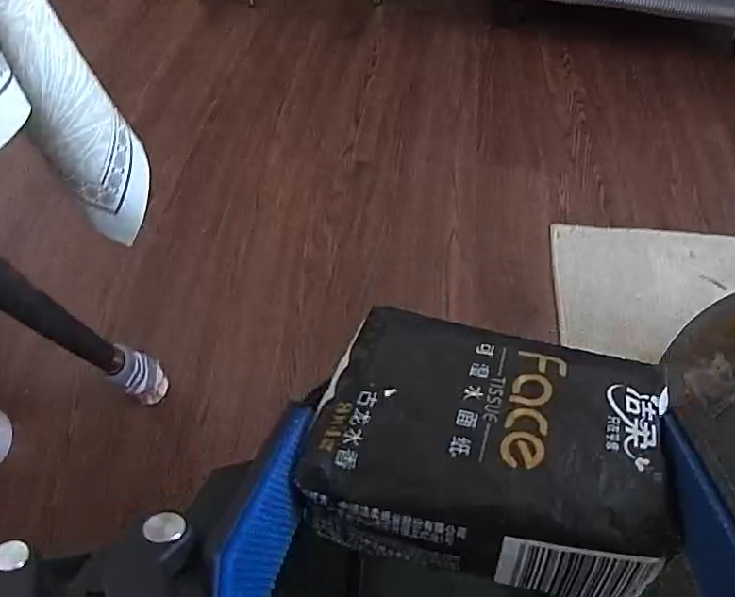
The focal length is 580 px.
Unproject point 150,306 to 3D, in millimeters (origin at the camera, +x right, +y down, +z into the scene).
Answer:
(-293, 13, 741)

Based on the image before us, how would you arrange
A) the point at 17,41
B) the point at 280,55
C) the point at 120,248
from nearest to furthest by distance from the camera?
1. the point at 17,41
2. the point at 120,248
3. the point at 280,55

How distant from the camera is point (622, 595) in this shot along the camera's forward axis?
94mm

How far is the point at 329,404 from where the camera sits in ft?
0.37

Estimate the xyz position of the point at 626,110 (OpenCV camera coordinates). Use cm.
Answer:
(43.6, -32.3, 88.3)

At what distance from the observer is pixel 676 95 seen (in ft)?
2.98

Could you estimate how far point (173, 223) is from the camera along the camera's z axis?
2.680ft

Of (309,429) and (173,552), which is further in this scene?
(309,429)

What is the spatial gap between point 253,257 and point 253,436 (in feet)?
0.82

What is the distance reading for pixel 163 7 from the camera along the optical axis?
1207mm

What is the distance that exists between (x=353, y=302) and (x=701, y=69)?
849 mm

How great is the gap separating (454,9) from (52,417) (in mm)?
1037

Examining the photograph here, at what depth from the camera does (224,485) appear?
94mm

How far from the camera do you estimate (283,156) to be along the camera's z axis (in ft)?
2.87

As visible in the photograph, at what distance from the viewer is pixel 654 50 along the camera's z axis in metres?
0.99

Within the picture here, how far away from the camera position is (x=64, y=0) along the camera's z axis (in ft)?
4.36

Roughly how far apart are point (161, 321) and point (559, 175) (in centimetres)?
59.7

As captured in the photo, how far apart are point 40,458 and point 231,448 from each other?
268 mm

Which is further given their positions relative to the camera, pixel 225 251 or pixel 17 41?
pixel 225 251

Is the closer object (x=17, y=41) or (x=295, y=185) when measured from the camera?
(x=17, y=41)

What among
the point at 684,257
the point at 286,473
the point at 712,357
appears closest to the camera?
the point at 286,473

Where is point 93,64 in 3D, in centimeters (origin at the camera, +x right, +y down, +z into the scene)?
(-62.3, -48.7, 109.8)
